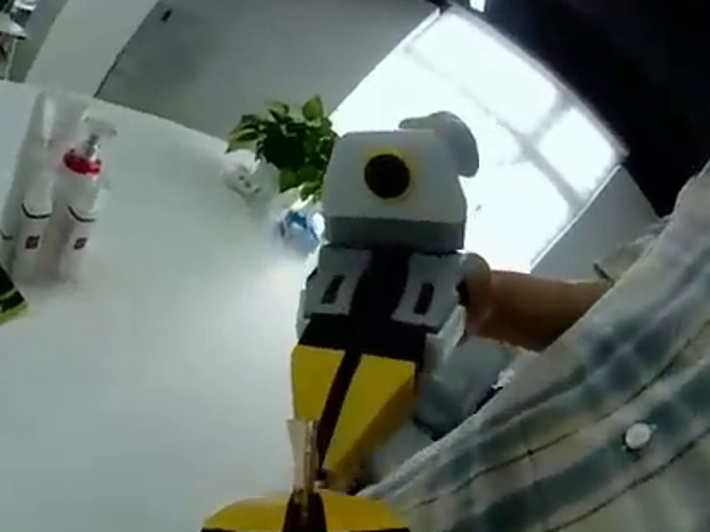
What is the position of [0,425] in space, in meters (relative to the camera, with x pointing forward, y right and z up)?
(0.141, -0.245, -0.100)

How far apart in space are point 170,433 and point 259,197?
857 mm

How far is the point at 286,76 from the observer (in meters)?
2.422

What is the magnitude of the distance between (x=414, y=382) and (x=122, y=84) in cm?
368.6

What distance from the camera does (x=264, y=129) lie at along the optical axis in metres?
1.027

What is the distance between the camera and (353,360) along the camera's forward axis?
149 mm

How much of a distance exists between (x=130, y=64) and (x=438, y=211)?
3660 millimetres

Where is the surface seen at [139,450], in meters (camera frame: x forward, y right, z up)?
(0.224, -0.171, -0.144)

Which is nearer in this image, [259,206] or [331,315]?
[331,315]

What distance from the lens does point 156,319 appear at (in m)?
0.367

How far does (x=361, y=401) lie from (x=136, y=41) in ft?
12.503

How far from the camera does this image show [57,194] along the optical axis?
0.248m

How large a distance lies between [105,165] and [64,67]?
2187 mm

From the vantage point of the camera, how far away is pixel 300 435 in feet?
0.348

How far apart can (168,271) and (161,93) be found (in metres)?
2.907

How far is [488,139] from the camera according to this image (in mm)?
2299

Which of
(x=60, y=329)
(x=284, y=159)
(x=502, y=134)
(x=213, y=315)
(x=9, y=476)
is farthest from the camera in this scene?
(x=502, y=134)

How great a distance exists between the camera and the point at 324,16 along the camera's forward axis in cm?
232.8

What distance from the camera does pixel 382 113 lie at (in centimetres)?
239.4

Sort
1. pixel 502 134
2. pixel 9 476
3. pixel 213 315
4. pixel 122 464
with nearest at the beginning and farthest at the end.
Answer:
pixel 9 476 < pixel 122 464 < pixel 213 315 < pixel 502 134

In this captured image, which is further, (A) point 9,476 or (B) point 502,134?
(B) point 502,134

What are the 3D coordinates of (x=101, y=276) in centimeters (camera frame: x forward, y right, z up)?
(34.7, -29.1, -0.1)

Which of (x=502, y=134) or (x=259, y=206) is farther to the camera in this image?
(x=502, y=134)
